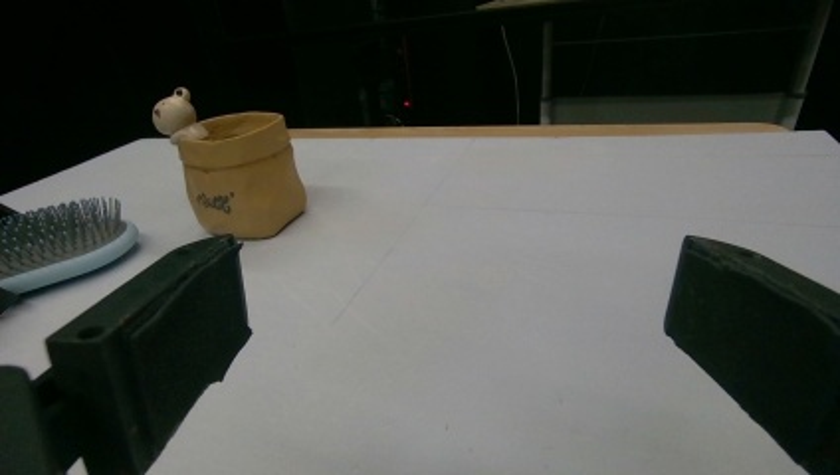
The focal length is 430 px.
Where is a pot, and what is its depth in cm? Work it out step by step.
Pixel: (244, 179)
Edge pixels: (184, 181), (287, 135)
Size in the image = sqrt((287 - 184)^2 + (181 - 135)^2) = 113 px
True size ≈ 8.1 cm
Distance = focal length * true size / size in the image = 430 * 8.1 / 113 = 30.8 cm
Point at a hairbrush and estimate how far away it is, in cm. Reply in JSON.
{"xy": [62, 242], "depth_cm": 29.8}
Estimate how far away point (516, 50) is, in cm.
157.6
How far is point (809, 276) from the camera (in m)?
0.210
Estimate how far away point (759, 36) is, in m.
1.324
